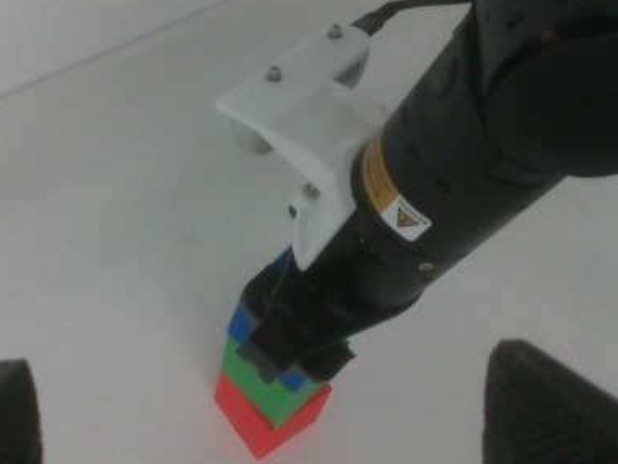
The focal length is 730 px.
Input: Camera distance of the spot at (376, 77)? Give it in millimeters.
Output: 724 mm
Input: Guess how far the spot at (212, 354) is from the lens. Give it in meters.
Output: 0.513 m
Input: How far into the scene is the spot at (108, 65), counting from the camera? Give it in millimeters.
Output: 676 mm
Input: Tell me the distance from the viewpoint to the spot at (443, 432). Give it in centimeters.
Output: 50.7 cm
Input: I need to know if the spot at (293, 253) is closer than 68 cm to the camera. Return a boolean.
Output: true
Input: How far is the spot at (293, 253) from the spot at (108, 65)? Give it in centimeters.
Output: 43.0 cm
